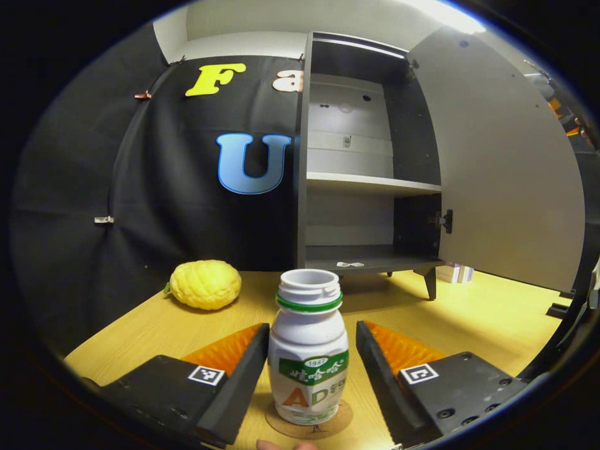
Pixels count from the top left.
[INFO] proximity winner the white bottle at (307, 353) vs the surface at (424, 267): the white bottle at (307, 353)
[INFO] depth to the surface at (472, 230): 31 centimetres
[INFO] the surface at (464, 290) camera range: 45 centimetres
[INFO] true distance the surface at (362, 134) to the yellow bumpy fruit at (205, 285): 73 centimetres
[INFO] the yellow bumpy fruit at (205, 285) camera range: 41 centimetres
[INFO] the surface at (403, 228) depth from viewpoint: 60 centimetres
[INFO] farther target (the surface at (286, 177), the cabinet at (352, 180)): the surface at (286, 177)
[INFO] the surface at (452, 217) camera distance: 37 centimetres
